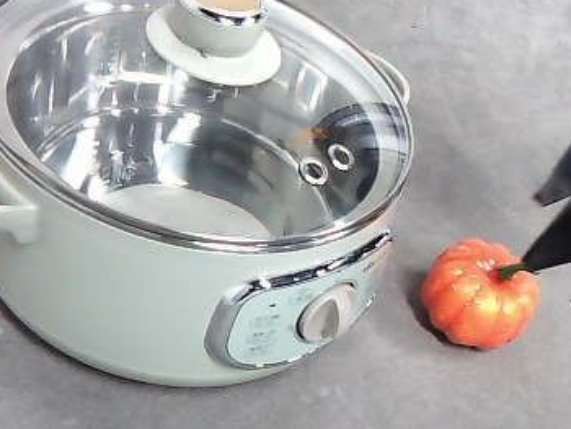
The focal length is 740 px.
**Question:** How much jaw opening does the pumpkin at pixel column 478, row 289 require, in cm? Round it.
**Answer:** Approx. 8 cm

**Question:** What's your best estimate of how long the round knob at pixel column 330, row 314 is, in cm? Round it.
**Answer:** Approx. 4 cm

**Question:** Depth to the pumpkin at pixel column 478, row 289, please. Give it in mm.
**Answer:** Approx. 508 mm

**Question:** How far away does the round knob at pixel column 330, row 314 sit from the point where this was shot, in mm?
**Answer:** Approx. 398 mm

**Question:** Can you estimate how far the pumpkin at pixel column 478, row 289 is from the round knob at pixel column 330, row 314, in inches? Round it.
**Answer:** Approx. 6 in

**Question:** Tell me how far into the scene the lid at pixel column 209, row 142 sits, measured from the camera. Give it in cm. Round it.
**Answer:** Approx. 52 cm

